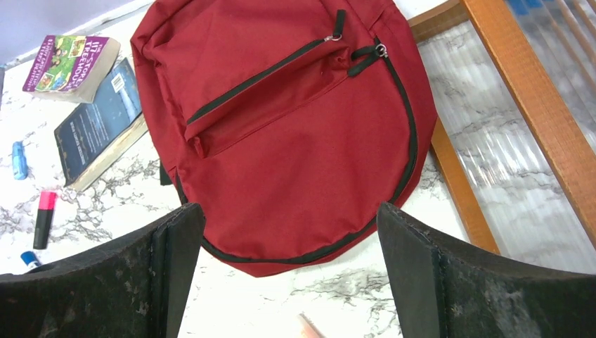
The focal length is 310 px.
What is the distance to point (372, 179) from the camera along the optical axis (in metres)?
0.315

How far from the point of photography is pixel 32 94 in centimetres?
60.4

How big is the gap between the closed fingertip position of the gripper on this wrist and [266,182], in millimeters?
217

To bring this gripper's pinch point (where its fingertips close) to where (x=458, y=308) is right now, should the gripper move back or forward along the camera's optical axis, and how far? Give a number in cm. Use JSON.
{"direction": "back", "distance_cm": 7.7}

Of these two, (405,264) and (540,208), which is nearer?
(405,264)

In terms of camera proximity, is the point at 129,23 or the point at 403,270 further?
the point at 129,23

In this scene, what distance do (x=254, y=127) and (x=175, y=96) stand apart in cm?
11.7

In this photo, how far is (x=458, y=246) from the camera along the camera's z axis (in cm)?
8.8

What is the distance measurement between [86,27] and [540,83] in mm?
778

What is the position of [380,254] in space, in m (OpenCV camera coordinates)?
(0.094, 0.098, 0.355)

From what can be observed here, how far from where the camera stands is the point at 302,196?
351 millimetres

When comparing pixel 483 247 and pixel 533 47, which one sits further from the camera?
pixel 533 47

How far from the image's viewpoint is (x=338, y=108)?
0.371 metres

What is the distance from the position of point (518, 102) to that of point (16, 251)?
0.813 m

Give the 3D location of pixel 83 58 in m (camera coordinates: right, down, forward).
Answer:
(-0.405, -0.211, 0.564)

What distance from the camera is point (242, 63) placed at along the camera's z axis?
36.2cm

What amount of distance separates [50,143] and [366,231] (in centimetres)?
64.5

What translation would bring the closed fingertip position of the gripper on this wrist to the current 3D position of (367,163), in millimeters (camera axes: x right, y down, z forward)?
(77, -26, 174)

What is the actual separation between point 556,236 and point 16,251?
85.5 cm

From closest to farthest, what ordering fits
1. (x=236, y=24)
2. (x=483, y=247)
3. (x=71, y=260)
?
1. (x=71, y=260)
2. (x=483, y=247)
3. (x=236, y=24)

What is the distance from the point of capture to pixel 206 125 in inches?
14.49

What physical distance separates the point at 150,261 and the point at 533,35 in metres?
0.430

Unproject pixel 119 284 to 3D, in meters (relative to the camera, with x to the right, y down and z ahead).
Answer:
(-0.048, 0.031, 0.081)

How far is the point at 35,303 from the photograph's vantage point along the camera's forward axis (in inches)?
2.21

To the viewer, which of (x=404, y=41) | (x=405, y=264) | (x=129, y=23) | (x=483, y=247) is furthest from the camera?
(x=129, y=23)

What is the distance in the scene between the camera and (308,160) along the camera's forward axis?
1.197ft

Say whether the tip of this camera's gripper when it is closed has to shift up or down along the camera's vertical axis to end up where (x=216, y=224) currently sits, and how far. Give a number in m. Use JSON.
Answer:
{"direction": "down", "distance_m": 0.041}
